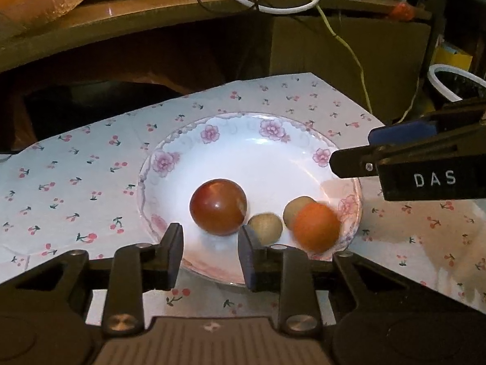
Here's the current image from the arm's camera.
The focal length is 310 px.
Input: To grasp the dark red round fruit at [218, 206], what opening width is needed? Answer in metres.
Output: 0.042 m
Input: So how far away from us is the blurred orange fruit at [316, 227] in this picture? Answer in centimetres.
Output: 19.2 cm
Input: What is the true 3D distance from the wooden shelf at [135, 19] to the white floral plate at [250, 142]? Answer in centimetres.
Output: 18.0 cm
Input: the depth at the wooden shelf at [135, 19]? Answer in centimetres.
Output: 29.8 cm
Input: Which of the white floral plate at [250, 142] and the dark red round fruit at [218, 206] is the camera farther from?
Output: The white floral plate
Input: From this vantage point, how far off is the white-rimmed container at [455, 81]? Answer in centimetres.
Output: 56.7 cm
